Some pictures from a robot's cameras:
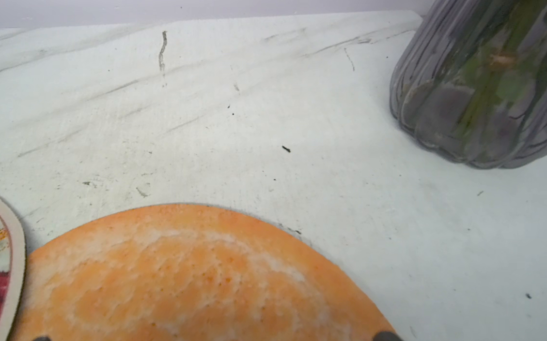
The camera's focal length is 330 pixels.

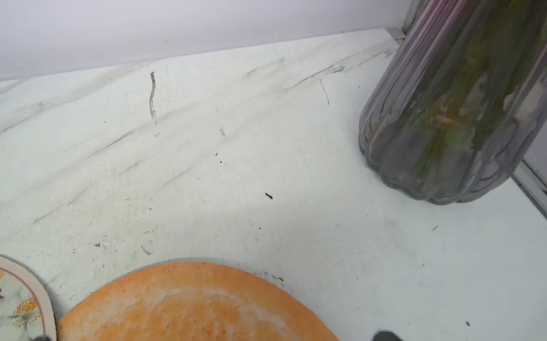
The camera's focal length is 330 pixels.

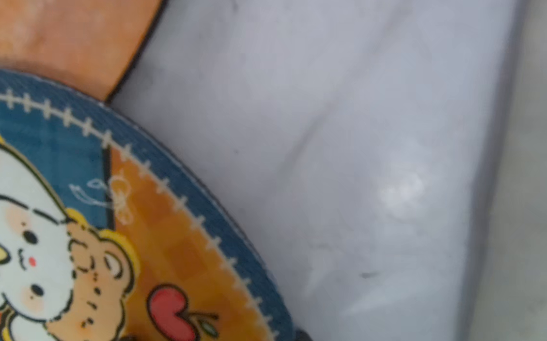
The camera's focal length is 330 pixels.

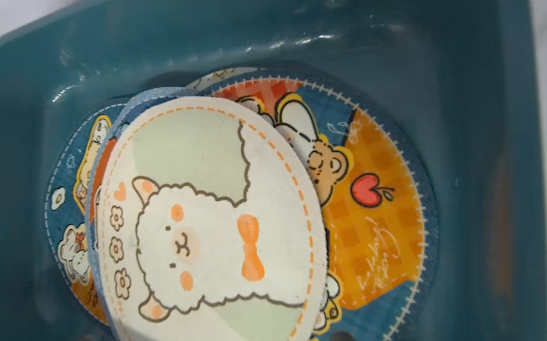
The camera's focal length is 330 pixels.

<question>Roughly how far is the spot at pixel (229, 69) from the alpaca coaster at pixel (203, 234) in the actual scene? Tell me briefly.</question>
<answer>Around 10.5 cm.</answer>
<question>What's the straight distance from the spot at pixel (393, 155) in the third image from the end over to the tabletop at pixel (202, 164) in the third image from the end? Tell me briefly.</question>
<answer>Around 14.9 cm.</answer>
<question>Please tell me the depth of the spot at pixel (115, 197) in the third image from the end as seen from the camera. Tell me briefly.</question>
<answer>Maybe 25.0 cm.</answer>
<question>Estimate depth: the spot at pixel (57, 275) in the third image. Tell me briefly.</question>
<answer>Close to 8.4 cm.</answer>
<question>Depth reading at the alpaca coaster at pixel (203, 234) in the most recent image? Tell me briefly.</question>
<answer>Approximately 19.2 cm.</answer>
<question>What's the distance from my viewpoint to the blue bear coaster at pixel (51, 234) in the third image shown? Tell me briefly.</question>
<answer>8.0 cm.</answer>
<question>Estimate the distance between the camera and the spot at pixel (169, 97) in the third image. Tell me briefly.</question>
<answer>I'd say 7.7 cm.</answer>
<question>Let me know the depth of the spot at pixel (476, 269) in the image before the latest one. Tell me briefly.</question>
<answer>The depth is 8.8 cm.</answer>
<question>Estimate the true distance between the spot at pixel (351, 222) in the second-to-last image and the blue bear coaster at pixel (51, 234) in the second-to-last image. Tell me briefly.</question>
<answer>roughly 8.0 cm</answer>
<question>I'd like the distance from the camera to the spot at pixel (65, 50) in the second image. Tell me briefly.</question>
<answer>Around 34.9 cm.</answer>
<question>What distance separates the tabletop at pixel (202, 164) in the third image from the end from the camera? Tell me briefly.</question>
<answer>I'd estimate 28.1 cm.</answer>
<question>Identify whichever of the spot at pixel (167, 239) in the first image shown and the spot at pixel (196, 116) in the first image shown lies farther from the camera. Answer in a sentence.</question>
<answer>The spot at pixel (196, 116) in the first image shown is farther.</answer>
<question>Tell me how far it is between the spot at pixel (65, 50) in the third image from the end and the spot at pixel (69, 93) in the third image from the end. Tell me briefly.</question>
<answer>Close to 6.5 cm.</answer>
